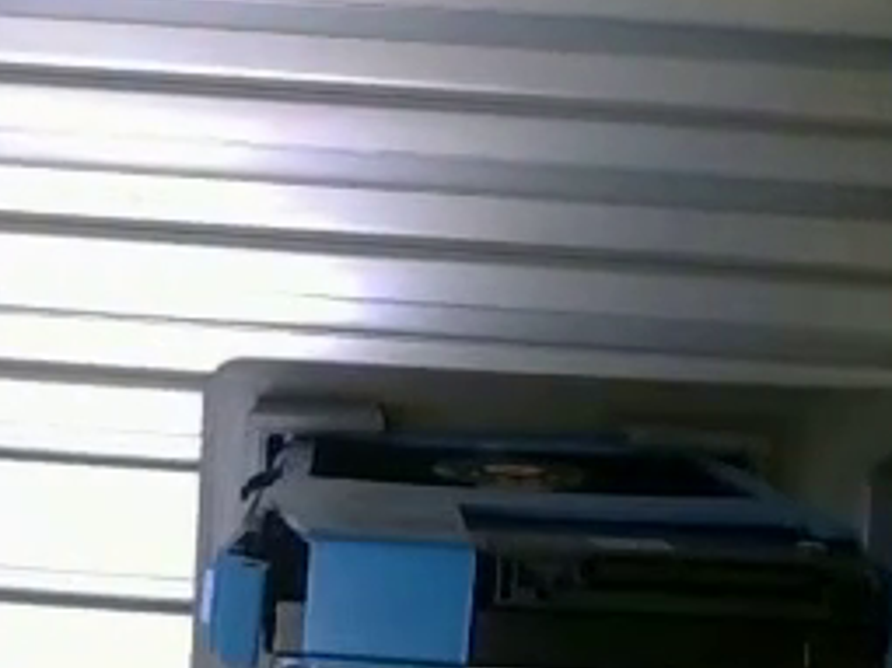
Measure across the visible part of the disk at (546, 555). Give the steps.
Physical span ≈ 10.8 cm
Endpoints: (223, 550), (877, 562)
Span in the image = √((877 − 223)² + (562 − 550)²) = 654 px
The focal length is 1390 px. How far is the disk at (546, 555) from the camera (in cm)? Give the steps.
Depth = focal length × physical span ÷ span in the image = 1390 × 10.8 ÷ 654 = 23.0 cm
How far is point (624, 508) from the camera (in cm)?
25.7
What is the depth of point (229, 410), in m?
0.371
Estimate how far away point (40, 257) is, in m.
0.375
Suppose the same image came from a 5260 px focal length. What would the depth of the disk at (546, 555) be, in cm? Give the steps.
Depth = focal length × physical span ÷ span in the image = 5260 × 10.8 ÷ 654 = 86.9 cm
